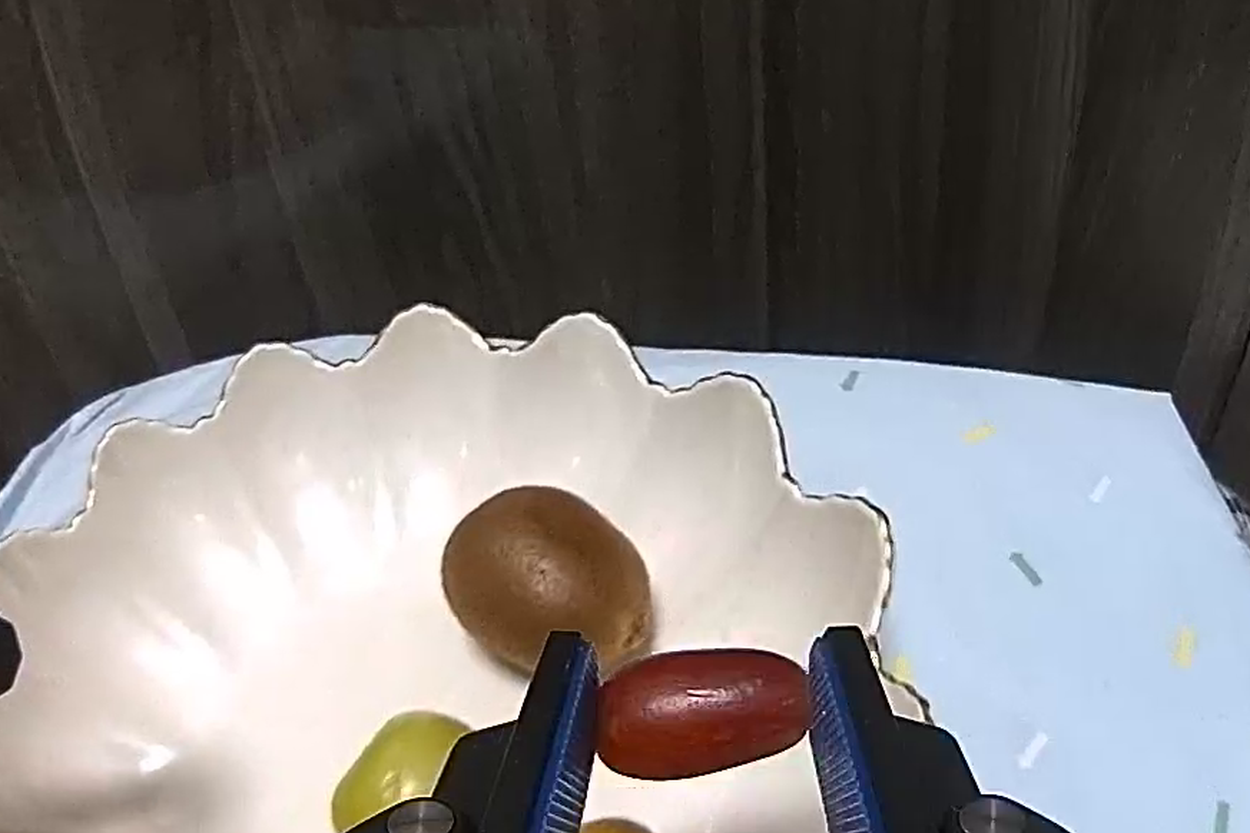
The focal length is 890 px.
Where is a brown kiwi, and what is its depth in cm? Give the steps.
Location: (546, 577)
Opposite edges: (441, 580), (649, 580)
Size in pixels = 649 - 441 = 208 px
Physical size ≈ 6.0 cm
Depth = focal length * physical size / size in pixels = 890 * 6.0 / 208 = 25.7 cm
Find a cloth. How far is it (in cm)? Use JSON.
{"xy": [1047, 541], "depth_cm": 29.5}
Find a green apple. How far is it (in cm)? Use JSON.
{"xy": [395, 770], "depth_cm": 19.0}
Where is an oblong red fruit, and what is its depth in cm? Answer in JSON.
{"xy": [703, 713], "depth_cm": 11.5}
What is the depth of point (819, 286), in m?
0.63
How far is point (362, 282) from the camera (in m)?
0.52
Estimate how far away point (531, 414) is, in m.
0.30
